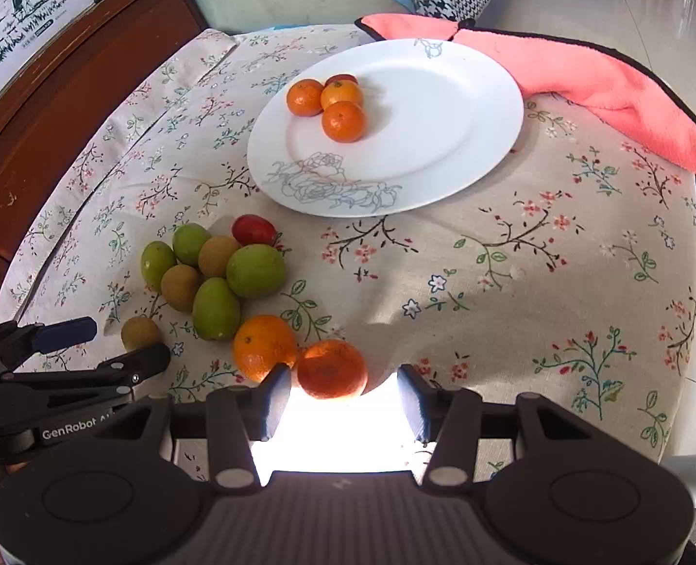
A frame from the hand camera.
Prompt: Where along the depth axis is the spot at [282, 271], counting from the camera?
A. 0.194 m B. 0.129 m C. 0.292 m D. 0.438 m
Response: A

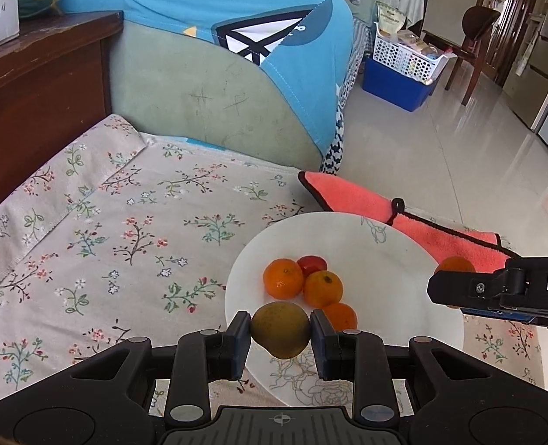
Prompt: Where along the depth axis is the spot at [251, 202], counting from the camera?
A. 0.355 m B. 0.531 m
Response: A

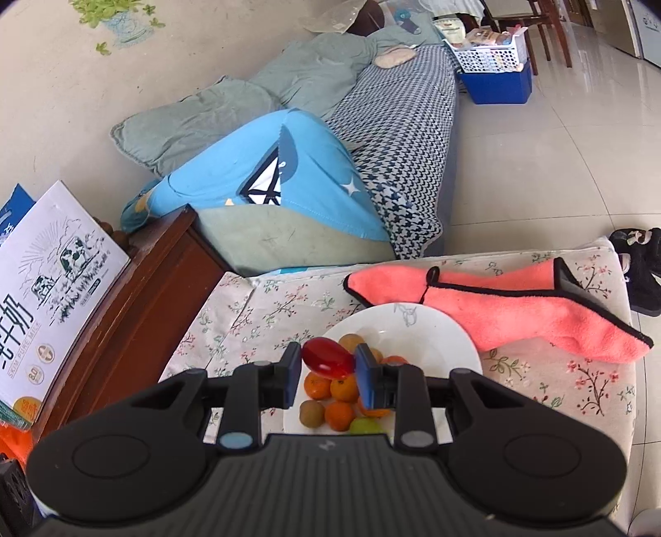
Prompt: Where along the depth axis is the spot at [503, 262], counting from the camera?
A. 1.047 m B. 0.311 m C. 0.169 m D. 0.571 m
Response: B

